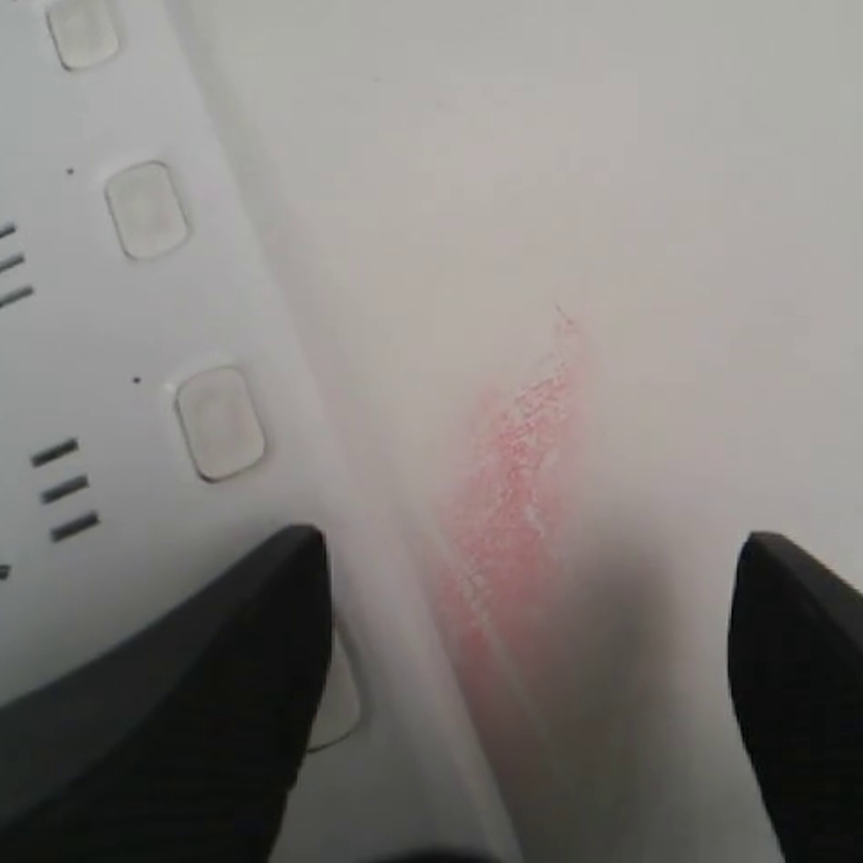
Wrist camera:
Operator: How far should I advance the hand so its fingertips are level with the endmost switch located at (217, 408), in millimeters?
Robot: 31 mm
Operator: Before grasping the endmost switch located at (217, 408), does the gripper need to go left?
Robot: yes
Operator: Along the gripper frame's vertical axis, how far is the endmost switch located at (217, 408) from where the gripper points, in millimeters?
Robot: 23 mm up
